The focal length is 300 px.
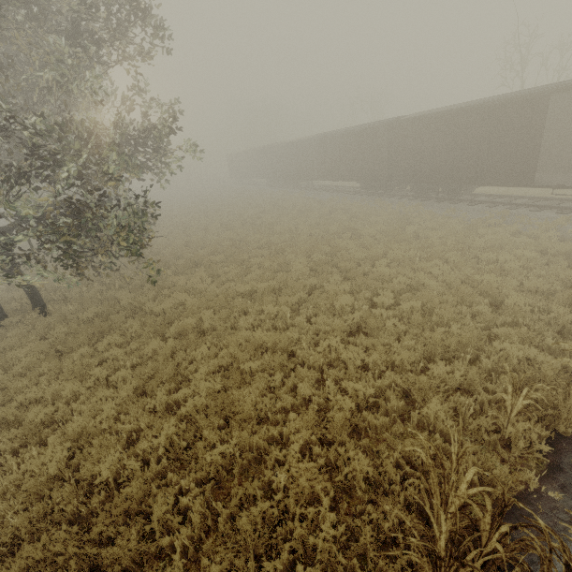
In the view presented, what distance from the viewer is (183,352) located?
8.19 metres

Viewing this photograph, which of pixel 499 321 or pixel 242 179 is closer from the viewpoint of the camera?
pixel 499 321

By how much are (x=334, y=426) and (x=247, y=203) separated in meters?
27.3

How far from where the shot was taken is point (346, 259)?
12536 millimetres

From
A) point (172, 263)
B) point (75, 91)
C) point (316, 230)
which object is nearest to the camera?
point (75, 91)

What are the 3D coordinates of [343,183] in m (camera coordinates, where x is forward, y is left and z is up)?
(31.97, -6.07, 10.95)

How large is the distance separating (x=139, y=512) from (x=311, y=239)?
12386mm

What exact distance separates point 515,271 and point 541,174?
9058 mm

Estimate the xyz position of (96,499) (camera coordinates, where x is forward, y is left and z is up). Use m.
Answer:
(4.75, 3.02, -3.41)

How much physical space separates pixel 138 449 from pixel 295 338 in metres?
4.21

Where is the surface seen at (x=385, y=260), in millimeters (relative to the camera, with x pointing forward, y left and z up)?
(11224, -3718, 948)

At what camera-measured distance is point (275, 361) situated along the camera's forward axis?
275 inches

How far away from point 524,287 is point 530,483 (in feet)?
20.9

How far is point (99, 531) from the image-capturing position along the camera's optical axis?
418 cm

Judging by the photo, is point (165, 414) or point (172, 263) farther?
point (172, 263)

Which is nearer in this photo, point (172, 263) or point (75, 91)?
point (75, 91)

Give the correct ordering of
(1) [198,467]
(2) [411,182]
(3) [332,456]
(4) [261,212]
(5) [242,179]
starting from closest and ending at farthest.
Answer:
(3) [332,456] < (1) [198,467] < (2) [411,182] < (4) [261,212] < (5) [242,179]

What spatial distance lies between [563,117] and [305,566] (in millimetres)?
20045

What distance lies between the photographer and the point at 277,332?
7.90 m

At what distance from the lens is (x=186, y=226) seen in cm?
2349

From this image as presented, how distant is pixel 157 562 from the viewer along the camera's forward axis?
13.4ft

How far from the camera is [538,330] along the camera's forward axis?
277 inches
